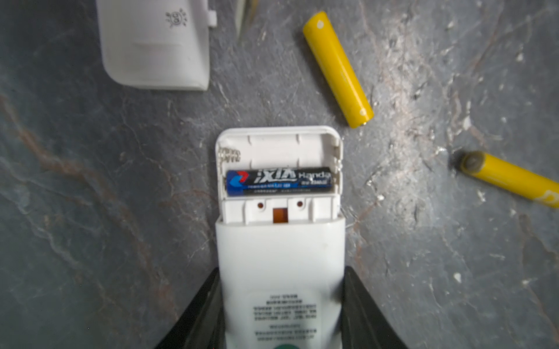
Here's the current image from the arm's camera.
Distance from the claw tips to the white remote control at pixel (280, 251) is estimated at 0.027 m.
